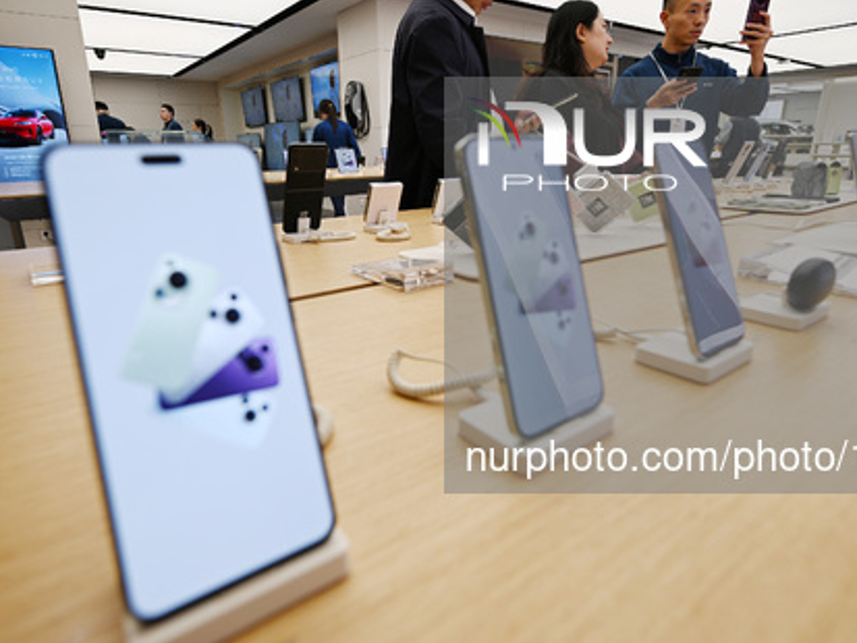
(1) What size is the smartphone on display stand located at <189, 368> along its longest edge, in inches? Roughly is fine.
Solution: It comes to about 6 in.
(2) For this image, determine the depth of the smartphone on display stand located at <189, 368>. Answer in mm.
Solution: The depth is 205 mm.
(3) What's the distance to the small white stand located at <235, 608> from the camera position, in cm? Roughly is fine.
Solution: It's 20 cm away.
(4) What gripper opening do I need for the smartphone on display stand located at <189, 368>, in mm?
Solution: Best guess: 74 mm.
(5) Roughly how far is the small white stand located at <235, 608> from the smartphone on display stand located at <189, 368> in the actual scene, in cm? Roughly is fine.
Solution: That's roughly 8 cm.
